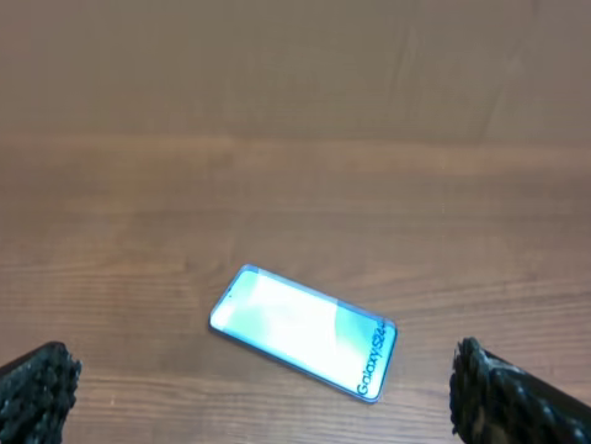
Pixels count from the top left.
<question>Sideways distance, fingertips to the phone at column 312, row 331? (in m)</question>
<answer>From here, 0.039 m right.</answer>
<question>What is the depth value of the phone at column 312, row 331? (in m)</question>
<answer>Roughly 0.351 m from the viewpoint.</answer>
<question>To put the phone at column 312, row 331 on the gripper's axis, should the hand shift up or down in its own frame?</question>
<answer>You'd move down.</answer>
